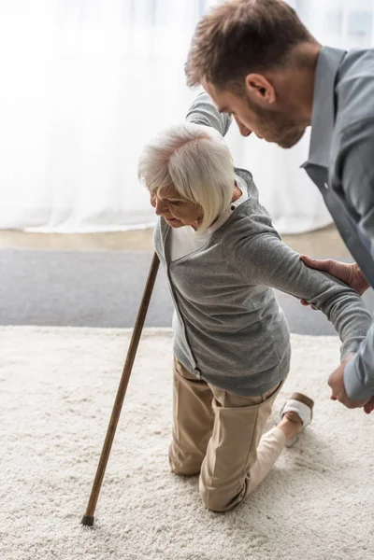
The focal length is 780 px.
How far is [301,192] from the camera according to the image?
394cm

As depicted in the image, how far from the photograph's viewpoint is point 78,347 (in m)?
2.87

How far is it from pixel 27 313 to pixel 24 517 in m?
1.18

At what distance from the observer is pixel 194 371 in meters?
2.07

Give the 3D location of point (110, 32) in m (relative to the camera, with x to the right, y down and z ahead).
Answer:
(-0.35, -1.15, 3.62)

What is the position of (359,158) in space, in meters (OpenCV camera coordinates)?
(0.27, -0.19, 1.22)

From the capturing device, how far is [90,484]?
2221 millimetres

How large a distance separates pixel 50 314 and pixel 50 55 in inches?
51.3

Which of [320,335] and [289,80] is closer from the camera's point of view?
[289,80]

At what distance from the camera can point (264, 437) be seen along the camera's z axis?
2326mm

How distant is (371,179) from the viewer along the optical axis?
1.22 metres

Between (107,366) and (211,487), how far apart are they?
79 centimetres

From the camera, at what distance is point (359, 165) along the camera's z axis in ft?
4.02

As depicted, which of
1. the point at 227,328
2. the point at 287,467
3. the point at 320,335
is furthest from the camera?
the point at 320,335

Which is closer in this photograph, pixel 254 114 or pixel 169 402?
pixel 254 114

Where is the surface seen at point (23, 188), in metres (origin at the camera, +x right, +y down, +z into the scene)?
(-0.80, -0.45, 3.84)

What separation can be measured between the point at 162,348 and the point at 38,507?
909 millimetres

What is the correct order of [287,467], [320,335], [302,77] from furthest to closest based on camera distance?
[320,335] → [287,467] → [302,77]

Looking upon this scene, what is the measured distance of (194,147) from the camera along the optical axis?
1691mm

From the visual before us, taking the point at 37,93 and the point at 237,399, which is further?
the point at 37,93

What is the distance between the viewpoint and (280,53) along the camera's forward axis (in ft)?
4.37

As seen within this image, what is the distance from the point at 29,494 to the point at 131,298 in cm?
123

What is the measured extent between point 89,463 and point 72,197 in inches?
72.0
